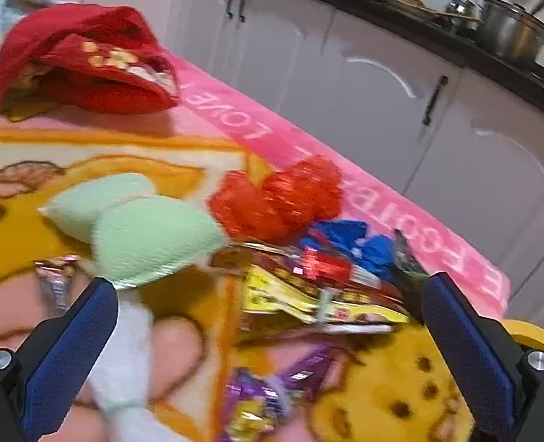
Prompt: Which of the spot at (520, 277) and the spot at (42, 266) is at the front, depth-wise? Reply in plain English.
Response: The spot at (42, 266) is closer to the camera.

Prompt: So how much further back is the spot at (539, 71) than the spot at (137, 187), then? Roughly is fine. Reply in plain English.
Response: Roughly 68 cm farther from the camera.

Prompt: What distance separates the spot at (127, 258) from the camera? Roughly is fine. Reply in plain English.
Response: Its depth is about 19 cm.

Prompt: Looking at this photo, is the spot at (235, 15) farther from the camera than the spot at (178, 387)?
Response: Yes

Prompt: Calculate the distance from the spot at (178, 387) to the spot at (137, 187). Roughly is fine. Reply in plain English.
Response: I get 14 cm.

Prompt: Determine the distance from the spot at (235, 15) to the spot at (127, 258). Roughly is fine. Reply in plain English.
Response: I'd say 119 cm.

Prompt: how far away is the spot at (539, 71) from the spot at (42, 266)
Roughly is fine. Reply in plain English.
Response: Close to 135 cm.

